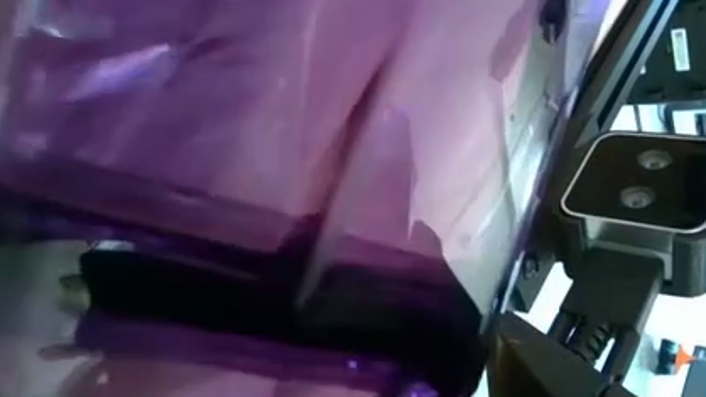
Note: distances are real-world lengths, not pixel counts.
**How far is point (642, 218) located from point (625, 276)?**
Approximately 0.7in

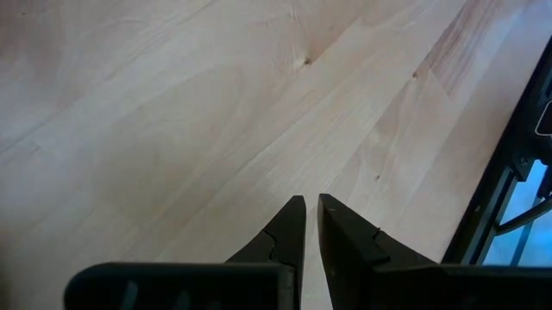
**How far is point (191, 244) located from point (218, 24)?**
Approximately 3.6in

